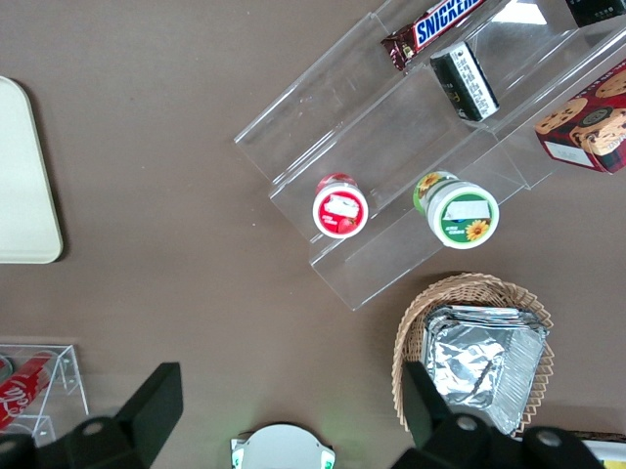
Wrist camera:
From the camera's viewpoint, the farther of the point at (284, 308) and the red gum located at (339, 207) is the point at (284, 308).
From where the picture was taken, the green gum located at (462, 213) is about 30.5 centimetres away.
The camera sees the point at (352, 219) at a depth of 37.2 centimetres.
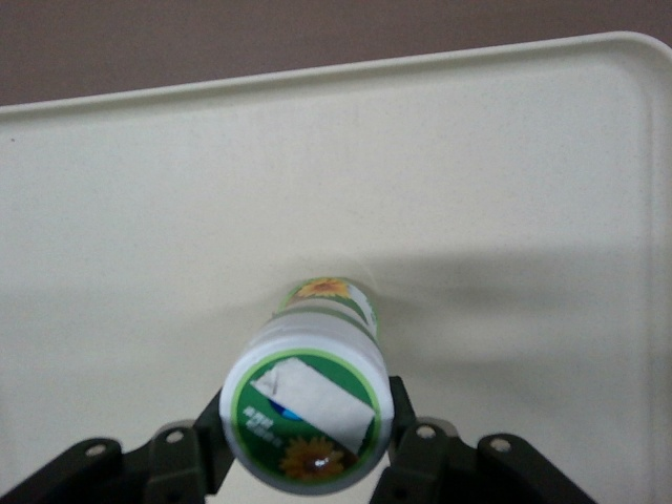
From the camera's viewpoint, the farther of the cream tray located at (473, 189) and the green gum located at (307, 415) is the cream tray.
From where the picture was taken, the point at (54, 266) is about 21.6 centimetres away.
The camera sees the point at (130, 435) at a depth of 22.4 centimetres.
